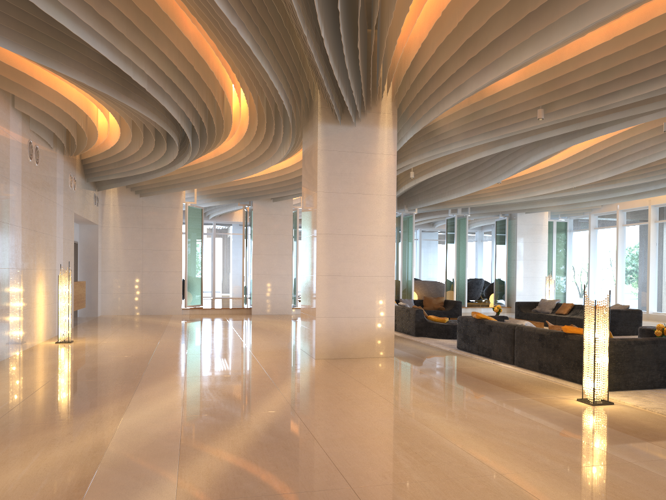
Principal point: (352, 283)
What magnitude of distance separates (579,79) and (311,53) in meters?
3.51

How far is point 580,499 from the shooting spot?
3.29 metres

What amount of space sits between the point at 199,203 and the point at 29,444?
15743 mm

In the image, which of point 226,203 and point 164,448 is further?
point 226,203

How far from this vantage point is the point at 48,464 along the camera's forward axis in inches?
149

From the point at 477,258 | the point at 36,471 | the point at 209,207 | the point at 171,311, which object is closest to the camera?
the point at 36,471

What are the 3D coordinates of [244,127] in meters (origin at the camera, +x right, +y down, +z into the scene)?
(-2.08, -2.97, 11.05)

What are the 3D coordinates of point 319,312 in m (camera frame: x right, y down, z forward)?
(-0.51, 0.44, 8.63)

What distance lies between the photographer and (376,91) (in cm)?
881

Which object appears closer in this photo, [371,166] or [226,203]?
[371,166]

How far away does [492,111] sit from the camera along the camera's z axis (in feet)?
28.8

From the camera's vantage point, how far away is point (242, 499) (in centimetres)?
324

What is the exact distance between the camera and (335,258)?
868cm

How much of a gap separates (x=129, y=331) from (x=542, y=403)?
948 centimetres

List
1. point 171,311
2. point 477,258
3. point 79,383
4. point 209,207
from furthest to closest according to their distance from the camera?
point 477,258, point 209,207, point 171,311, point 79,383

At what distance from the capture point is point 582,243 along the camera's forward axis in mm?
20980

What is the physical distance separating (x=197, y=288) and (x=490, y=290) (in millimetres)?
12465

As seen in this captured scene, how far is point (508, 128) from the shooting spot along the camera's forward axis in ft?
29.4

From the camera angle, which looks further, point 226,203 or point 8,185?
point 226,203

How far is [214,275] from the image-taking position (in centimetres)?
2481

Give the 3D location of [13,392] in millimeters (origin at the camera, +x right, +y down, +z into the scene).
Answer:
(-3522, 1137, 5992)

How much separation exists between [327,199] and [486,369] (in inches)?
132

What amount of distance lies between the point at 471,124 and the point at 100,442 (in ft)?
24.3
